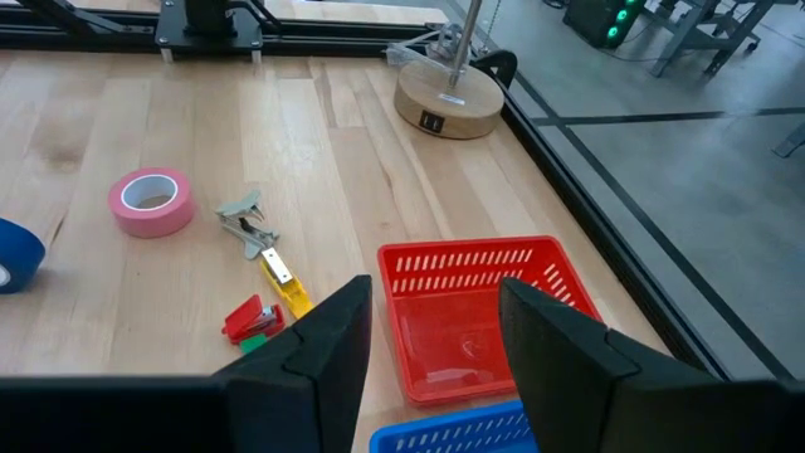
<question>Which direction, left or right, do you sweep the pink tape roll at (149, 183) to get it farther from the gripper, as the camera sees it?
(A) left
(B) right</question>
<answer>(A)</answer>
<question>Suppose someone rolled the pink tape roll at (149, 183) directly at the blue tape roll at (20, 244). Would it head toward the right or left of the photo?
(A) left
(B) right</question>
<answer>(A)</answer>
<question>In a list sorted by increasing x-coordinate, would an object exactly at the image centre come before or after the blue tape roll at (20, 244)?
(A) after
(B) before</question>
<answer>(A)</answer>
